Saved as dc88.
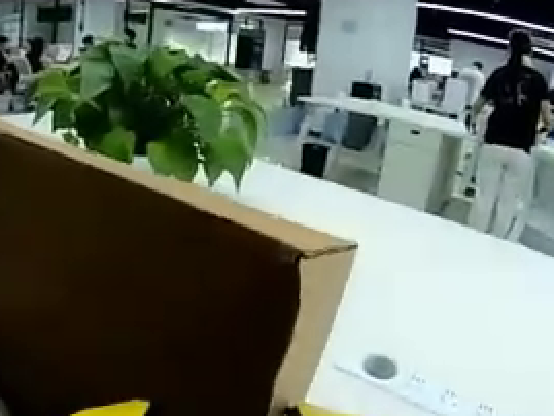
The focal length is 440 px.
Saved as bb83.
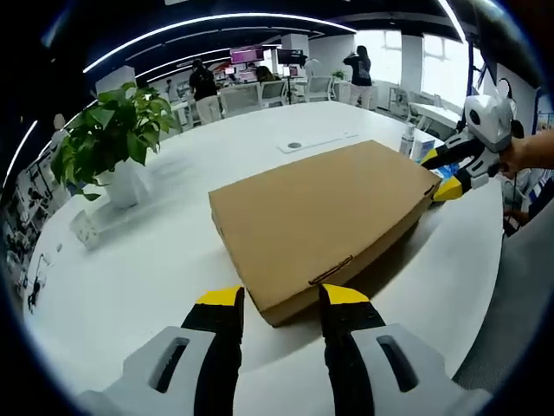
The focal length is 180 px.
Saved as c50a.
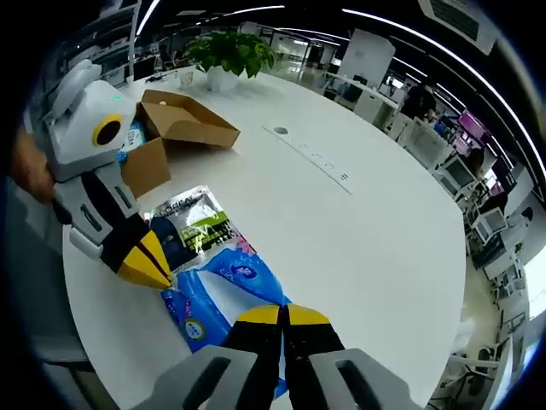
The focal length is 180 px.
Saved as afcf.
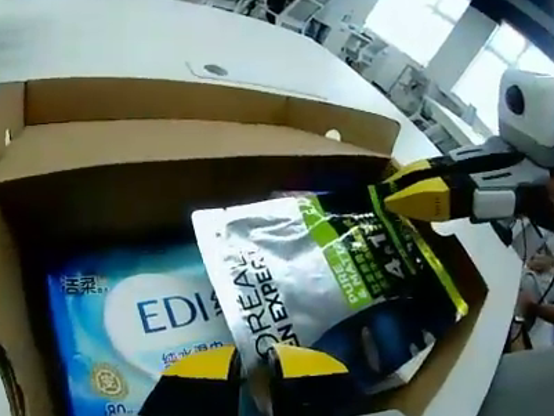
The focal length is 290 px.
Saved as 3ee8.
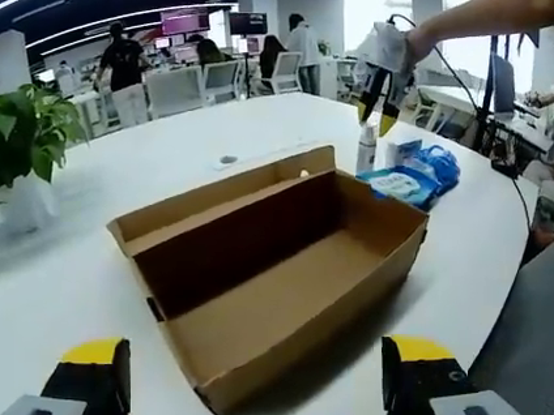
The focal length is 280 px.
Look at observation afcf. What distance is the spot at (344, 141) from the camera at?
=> Its depth is about 29.4 centimetres.
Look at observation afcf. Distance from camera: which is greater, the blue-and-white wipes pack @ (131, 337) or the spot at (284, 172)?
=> Probably the spot at (284, 172).
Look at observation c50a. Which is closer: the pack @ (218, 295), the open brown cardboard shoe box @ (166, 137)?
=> The pack is in front.
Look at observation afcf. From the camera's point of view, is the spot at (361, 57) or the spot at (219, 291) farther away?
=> I think the spot at (361, 57).
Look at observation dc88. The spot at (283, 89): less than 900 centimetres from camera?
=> Yes.
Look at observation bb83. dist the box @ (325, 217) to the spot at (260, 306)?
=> I'd say 9.3 centimetres.
